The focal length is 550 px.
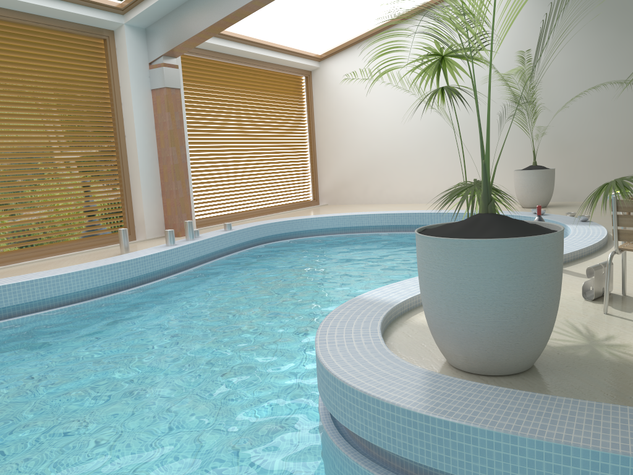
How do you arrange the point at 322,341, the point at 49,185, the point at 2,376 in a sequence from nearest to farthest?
1. the point at 322,341
2. the point at 2,376
3. the point at 49,185

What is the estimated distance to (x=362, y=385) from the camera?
225cm

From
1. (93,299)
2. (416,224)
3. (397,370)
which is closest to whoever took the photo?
(397,370)

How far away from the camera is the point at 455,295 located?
7.73 ft

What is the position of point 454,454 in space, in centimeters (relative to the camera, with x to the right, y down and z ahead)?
(49, 77, 193)

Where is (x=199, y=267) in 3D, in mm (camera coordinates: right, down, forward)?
(-1510, 386, 7064)

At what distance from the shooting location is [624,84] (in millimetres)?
9244

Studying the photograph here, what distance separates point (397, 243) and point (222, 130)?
4139mm

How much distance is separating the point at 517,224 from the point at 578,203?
8.10m

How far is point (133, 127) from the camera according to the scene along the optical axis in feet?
25.8

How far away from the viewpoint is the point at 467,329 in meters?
2.37

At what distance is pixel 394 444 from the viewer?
210 centimetres

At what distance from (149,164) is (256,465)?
6.49 metres

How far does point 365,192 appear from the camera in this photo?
12036 mm

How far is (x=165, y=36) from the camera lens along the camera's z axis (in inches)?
307

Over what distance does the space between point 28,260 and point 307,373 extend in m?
4.95

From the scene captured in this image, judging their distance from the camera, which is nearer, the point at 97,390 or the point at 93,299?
the point at 97,390

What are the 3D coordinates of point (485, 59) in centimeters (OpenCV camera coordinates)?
(292, -308, 948)

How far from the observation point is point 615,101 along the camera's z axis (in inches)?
368

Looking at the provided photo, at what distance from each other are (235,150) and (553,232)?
8.63 meters

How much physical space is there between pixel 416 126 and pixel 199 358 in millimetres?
8621

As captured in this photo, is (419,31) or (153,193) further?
(419,31)

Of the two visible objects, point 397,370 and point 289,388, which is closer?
point 397,370
